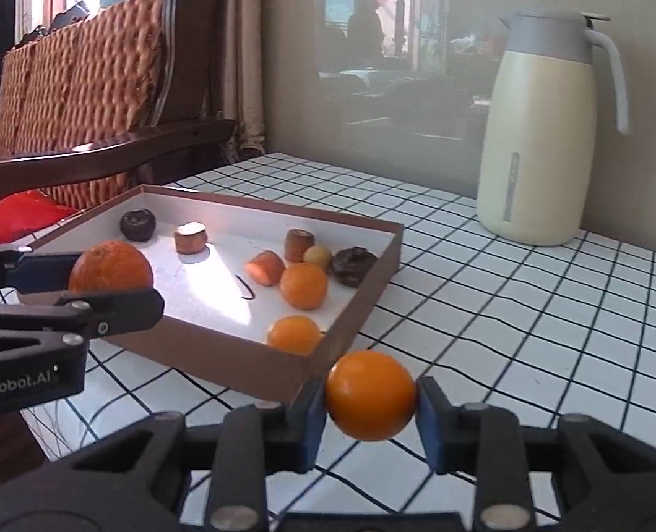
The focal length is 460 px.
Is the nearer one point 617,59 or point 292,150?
point 617,59

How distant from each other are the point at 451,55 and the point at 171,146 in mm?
466

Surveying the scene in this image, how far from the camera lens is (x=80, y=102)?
0.94 meters

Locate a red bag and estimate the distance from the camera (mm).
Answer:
[21,213], 833 mm

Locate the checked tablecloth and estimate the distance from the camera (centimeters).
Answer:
[600,327], 34.1 centimeters

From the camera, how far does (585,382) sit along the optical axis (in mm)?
283

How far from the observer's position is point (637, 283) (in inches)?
16.00

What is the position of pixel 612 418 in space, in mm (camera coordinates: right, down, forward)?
(185, 100, 249)

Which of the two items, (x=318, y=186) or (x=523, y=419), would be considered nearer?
(x=523, y=419)

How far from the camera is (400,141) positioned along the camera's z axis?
70.0 cm

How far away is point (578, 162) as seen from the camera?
437mm

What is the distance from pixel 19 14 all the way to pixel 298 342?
2.26 meters

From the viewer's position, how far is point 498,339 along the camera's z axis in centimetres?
33.4

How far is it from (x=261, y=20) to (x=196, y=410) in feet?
2.51

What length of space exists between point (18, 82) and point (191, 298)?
5.315ft

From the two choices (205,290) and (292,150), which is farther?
(292,150)

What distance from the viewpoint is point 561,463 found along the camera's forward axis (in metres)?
0.08

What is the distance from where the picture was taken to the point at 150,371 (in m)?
0.30

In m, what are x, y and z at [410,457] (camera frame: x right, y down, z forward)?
(0.044, 0.106, 0.238)
